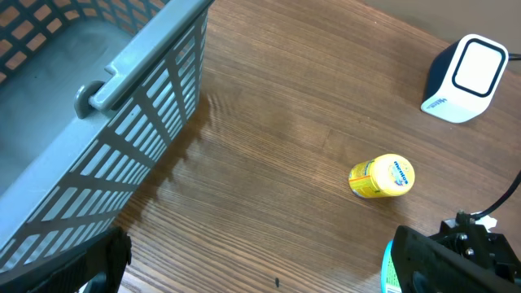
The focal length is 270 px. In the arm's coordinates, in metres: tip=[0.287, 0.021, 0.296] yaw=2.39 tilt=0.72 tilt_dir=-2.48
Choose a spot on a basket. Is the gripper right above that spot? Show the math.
Basket: pixel (100, 84)
Spot straight below the gripper: (231, 222)
Error right in the image ≈ -0.076 m
Error up in the image ≈ 0.071 m
Image right, in the arm's axes = (cos(yaw), sin(yaw)) = (cos(2.39), sin(2.39)) = (-0.731, 0.683)
Image up, in the arm's axes = (-sin(yaw), cos(yaw)) = (-0.683, -0.731)
Move = error right × image right + error up × image up = -0.076 × (-0.731, 0.683) + 0.071 × (-0.683, -0.731) = (0.007, -0.104) m
Target = tip + move = (0.287, 0.021) + (0.007, -0.104) = (0.294, -0.083) m
Length of the move = √(0.007² + (-0.104)²) = 0.104 m
Lined up (within 0.02 m)? 0.104 ≥ 0.02, so no
